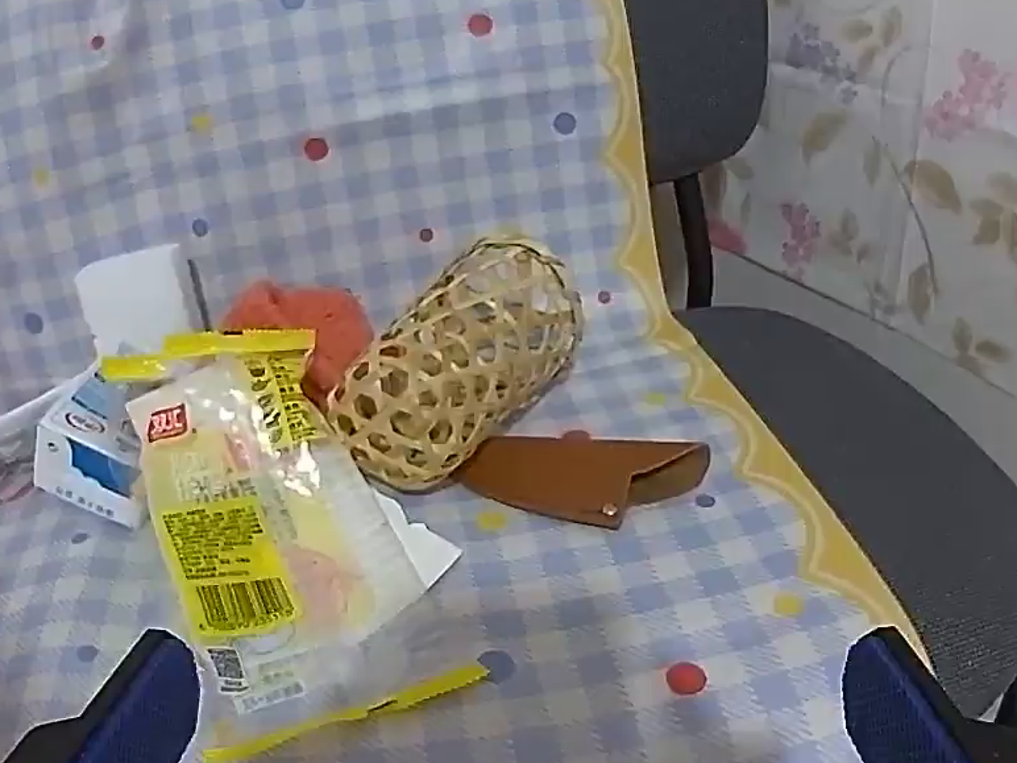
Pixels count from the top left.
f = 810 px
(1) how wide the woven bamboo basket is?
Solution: About 7.2 centimetres
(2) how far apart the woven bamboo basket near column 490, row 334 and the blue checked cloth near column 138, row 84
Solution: About 27.8 centimetres
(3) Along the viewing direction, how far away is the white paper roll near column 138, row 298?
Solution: About 44.9 centimetres
